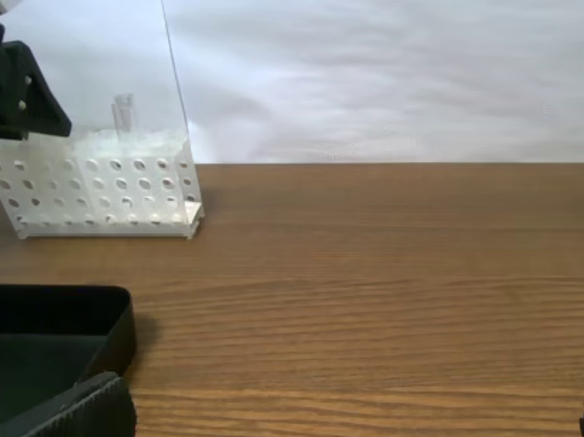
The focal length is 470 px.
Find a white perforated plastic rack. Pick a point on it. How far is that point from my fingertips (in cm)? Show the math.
Where the fingertips would meet: pixel (361, 399), depth ~ 9.8 cm
White perforated plastic rack: pixel (104, 182), depth ~ 43.3 cm
Forward = object depth - fingertip depth = 43.3 - 9.8 = 33.5 cm
Right of the fingertips ~ -23.8 cm
Down from the fingertips ~ -10.3 cm
Distance = sqrt(forward**2 + right**2 + down**2) = sqrt(33.5**2 + (-23.8)**2 + (-10.3)**2) = 42.4 cm
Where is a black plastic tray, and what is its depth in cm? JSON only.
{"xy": [6, 342], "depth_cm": 34.1}
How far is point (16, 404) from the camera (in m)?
0.296
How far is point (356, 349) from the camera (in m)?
0.342
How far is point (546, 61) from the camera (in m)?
0.553
